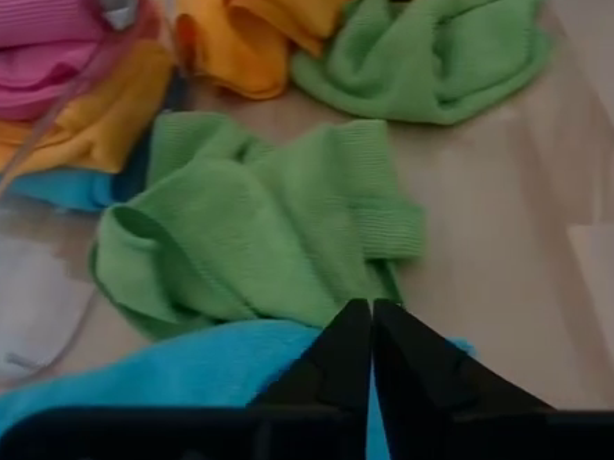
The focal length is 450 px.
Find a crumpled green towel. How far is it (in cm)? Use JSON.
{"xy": [254, 225], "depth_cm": 18.7}
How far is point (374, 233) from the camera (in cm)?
20.5
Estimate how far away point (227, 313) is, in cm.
18.4
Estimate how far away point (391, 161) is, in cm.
22.6
